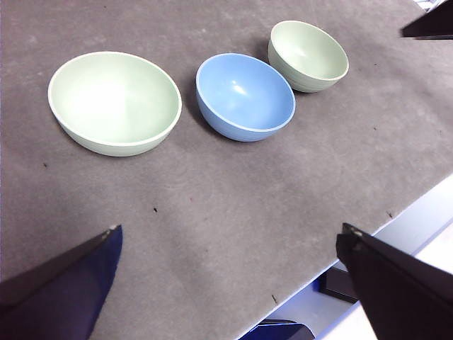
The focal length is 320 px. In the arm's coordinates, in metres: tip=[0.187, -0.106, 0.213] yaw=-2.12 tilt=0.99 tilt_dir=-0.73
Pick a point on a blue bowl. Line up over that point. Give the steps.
Blue bowl: pixel (245, 96)
Spot straight below the gripper: (172, 323)
Gap right in the picture ≈ 0.074 m
Gap up in the picture ≈ 0.307 m
Picture right, in the arm's axes = (cos(yaw), sin(yaw)) = (cos(-2.12), sin(-2.12)) = (-0.522, -0.853)
Picture up, in the arm's axes = (-sin(yaw), cos(yaw)) = (0.853, -0.522)
Move = gap right · picture right + gap up · picture up = 0.074 · (-0.522, -0.853) + 0.307 · (0.853, -0.522) = (0.223, -0.223) m
Goal = tip + move = (0.187, -0.106) + (0.223, -0.223) = (0.410, -0.329) m
Distance to move = √(0.223² + (-0.223)²) = 0.315 m
Lined up before moving (within 0.02 m)? 0.315 ≥ 0.02, so no
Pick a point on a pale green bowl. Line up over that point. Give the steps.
Pale green bowl: pixel (114, 103)
Spot straight below the gripper: (172, 323)
Gap right in the picture ≈ -0.100 m
Gap up in the picture ≈ 0.245 m
Picture right, in the arm's axes = (cos(yaw), sin(yaw)) = (cos(-2.12), sin(-2.12)) = (-0.522, -0.853)
Picture up, in the arm's axes = (-sin(yaw), cos(yaw)) = (0.853, -0.522)
Move = gap right · picture right + gap up · picture up = -0.100 · (-0.522, -0.853) + 0.245 · (0.853, -0.522) = (0.261, -0.043) m
Goal = tip + move = (0.187, -0.106) + (0.261, -0.043) = (0.448, -0.149) m
Distance to move = √(0.261² + (-0.043)²) = 0.265 m
Lined up before moving (within 0.02 m)? 0.265 ≥ 0.02, so no
